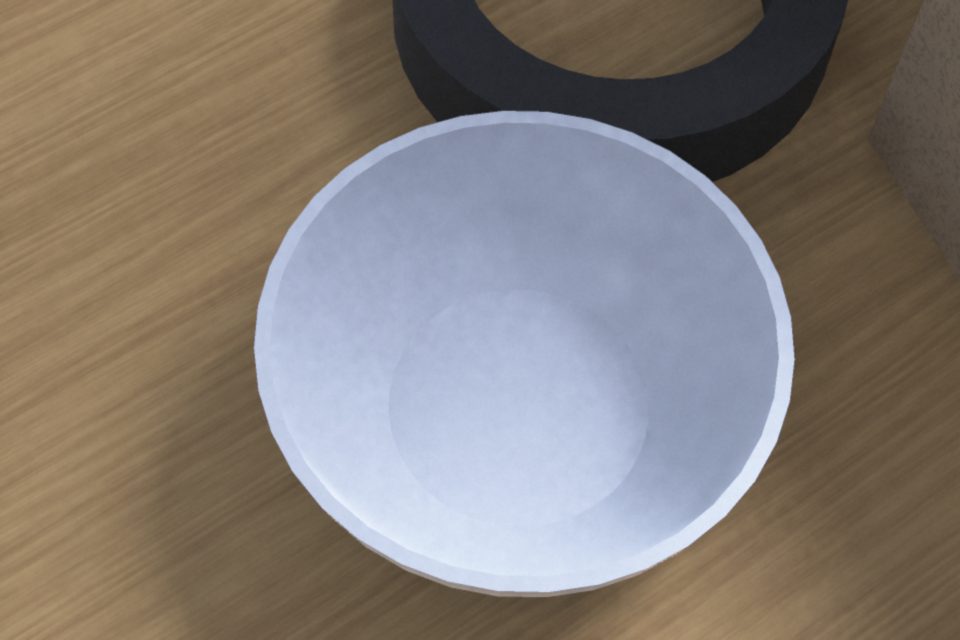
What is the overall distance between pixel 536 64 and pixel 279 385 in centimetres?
10.0

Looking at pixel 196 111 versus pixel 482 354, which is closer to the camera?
pixel 482 354

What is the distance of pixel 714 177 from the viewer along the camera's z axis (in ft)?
1.224

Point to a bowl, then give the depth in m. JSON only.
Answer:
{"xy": [524, 353], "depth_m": 0.349}

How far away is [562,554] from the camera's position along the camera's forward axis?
1.046 feet

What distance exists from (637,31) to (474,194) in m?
0.076

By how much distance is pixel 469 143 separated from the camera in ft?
1.115

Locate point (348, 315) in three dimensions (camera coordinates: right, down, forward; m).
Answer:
(-0.028, -0.001, 0.341)

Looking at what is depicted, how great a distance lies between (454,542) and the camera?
321mm

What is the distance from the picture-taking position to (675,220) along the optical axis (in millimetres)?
340

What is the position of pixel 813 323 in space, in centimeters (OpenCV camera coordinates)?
(7.5, 0.1, 35.8)

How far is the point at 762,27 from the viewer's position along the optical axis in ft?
1.201

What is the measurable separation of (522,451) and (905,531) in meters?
0.082

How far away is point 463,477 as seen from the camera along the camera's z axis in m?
0.335

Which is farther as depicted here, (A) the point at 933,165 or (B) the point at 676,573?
(A) the point at 933,165

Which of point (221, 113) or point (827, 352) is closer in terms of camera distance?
point (827, 352)

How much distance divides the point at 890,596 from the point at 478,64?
0.146 metres

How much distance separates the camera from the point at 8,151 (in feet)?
1.234
